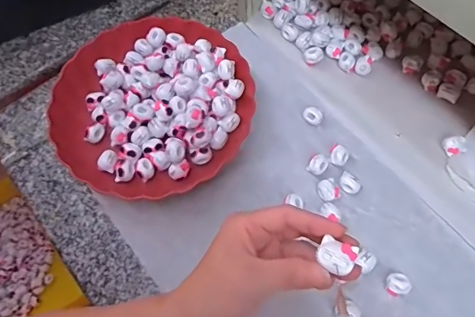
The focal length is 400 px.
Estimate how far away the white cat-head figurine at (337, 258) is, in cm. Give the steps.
Endpoints: (317, 248), (355, 265)
Real size ≈ 2.8 cm
Size in the image = √((355 - 317)² + (265 - 248)²) = 42 px
Depth = focal length · real size / size in the image = 400 · 2.8 / 42 = 26.7 cm
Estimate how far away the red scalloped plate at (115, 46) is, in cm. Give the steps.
Endpoints: (47, 108), (255, 107)
Real size ≈ 26.5 cm
Size in the image = √((255 - 47)² + (108 - 107)²) = 208 px
Depth = focal length · real size / size in the image = 400 · 26.5 / 208 = 51.0 cm
